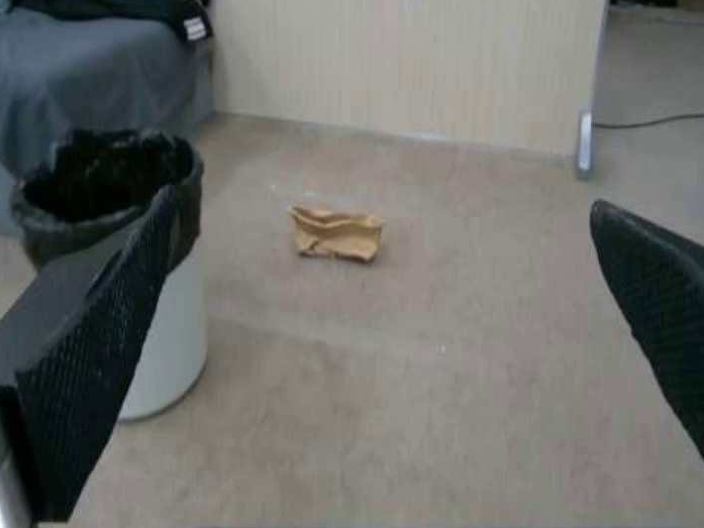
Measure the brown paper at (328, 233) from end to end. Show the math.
Actual size ~ 18.2 cm
Opposite edges: (294, 229), (379, 239)
Size in the image = sqrt((379 - 294)**2 + (239 - 229)**2) = 86 px
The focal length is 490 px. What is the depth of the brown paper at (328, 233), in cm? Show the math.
Depth = focal length * actual size / size in the image = 490 * 18.2 / 86 = 103.7 cm
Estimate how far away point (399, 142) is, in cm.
153.6
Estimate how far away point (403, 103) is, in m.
1.541
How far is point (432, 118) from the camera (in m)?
1.532
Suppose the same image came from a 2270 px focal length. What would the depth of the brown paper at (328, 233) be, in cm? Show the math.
Depth = focal length * actual size / size in the image = 2270 * 18.2 / 86 = 480.4 cm
